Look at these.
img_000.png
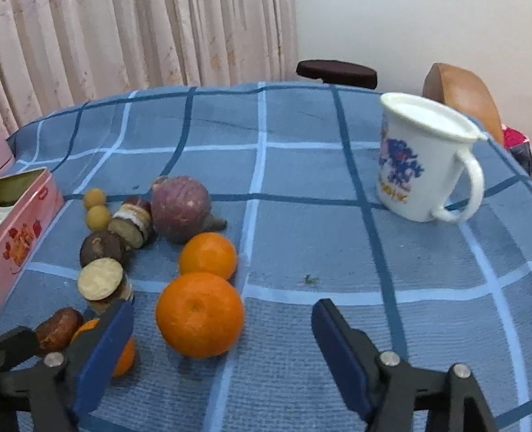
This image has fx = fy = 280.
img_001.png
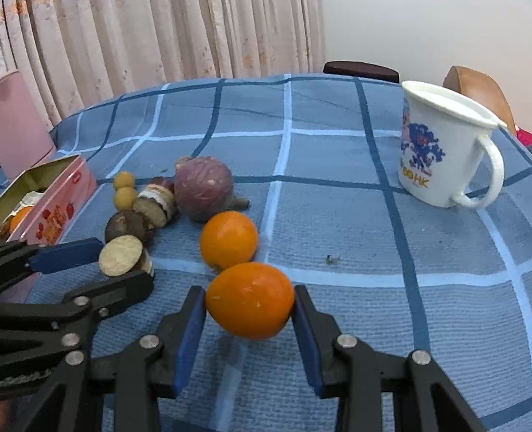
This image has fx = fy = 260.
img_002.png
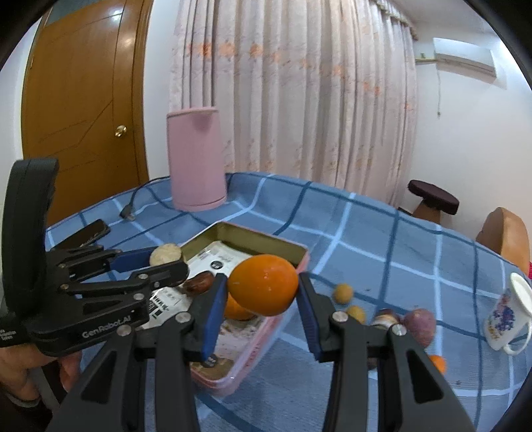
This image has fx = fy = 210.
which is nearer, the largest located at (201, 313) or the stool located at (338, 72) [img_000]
largest

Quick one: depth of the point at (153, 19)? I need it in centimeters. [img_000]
105.4

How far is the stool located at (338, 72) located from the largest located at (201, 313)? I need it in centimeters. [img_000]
198.3

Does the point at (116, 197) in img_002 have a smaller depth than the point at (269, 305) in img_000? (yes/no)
no

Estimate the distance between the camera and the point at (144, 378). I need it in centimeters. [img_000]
12.6

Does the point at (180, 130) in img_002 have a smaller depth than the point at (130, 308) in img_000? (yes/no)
no

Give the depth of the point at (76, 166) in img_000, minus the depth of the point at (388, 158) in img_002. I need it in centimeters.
-138.7

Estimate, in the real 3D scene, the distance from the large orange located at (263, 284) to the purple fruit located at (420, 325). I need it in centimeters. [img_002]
18.5

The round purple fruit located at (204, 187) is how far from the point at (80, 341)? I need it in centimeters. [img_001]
12.8

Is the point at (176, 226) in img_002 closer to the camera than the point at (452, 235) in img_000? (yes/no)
no

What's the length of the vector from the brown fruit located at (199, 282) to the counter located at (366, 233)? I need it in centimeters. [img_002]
29.9

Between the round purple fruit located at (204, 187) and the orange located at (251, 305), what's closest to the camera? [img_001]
orange

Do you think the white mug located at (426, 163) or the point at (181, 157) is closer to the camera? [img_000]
white mug located at (426, 163)

